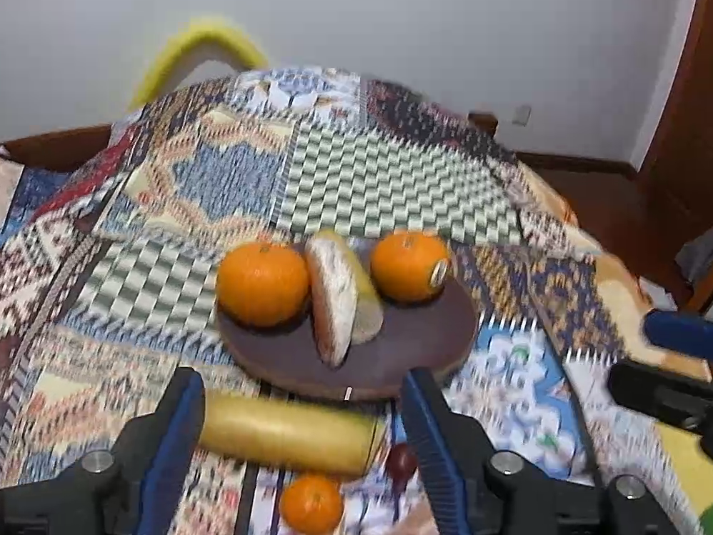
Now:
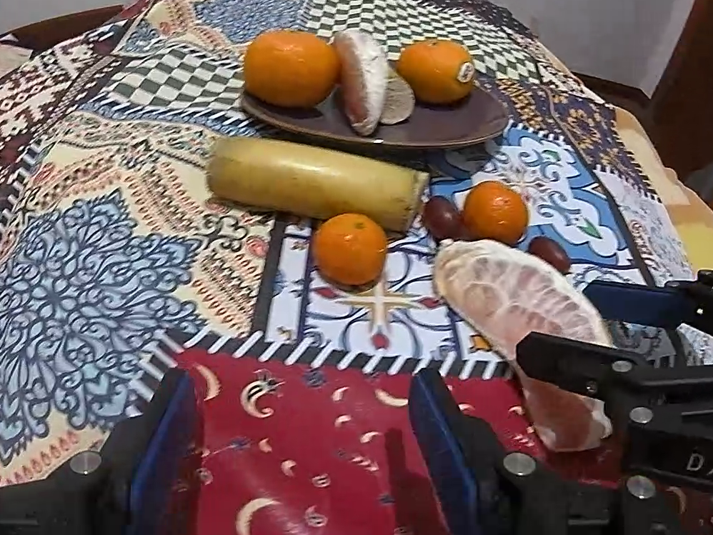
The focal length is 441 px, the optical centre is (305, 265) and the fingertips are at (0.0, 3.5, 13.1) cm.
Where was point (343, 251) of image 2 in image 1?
[304, 515]
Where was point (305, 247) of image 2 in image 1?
[272, 497]
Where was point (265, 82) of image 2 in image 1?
[237, 307]
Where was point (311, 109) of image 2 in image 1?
[285, 324]
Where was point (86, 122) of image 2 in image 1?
[69, 345]
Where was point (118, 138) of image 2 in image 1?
[101, 369]
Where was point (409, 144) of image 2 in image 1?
[373, 391]
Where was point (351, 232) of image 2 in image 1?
[311, 502]
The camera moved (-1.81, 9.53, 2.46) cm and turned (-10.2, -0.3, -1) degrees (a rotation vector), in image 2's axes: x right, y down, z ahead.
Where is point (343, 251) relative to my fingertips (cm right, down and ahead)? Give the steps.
Match in image 1: (304, 515)
Lens distortion: too large to triangulate
Estimated depth ≈ 18.9 cm
Right of the camera = (x - centre x) · depth / focal length = (343 - 305) · 18.9 / 441 = 1.6 cm
Down from the camera = (y - centre y) · depth / focal length = (251 - 265) · 18.9 / 441 = -0.6 cm
From the fingertips = (right, down, depth) - fingertips = (1.6, -0.6, 18.9) - (0.0, 3.5, 13.1) = (1.6, -4.1, 5.8) cm
If I closed now, would that point be between the fingertips? no
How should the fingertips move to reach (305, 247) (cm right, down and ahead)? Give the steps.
Match in image 1: (272, 497)
Lens distortion: too large to triangulate
Estimated depth ≈ 21.2 cm
Right of the camera = (x - centre x) · depth / focal length = (305 - 305) · 21.2 / 441 = 0.0 cm
Down from the camera = (y - centre y) · depth / focal length = (247 - 265) · 21.2 / 441 = -0.9 cm
From the fingertips = (right, down, depth) - fingertips = (0.0, -0.9, 21.2) - (0.0, 3.5, 13.1) = (0.0, -4.4, 8.1) cm
If I closed now, would that point be between the fingertips? no
